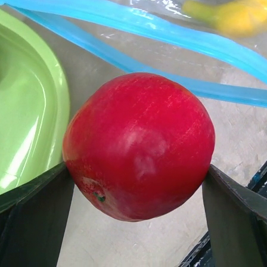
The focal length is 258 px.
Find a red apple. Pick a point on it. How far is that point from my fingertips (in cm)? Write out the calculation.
Where the fingertips would meet: pixel (138, 167), depth: about 14.8 cm
Red apple: pixel (138, 144), depth: about 10.9 cm
Forward = object depth - fingertip depth = 10.9 - 14.8 = -3.9 cm
Right of the fingertips: about 0.2 cm
Down from the fingertips: about -1.6 cm
Straight-line distance = sqrt(forward^2 + right^2 + down^2) = sqrt((-3.9)^2 + 0.2^2 + (-1.6)^2) = 4.2 cm
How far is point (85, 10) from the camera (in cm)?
14.3
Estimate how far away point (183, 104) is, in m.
0.122
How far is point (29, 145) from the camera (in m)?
0.253
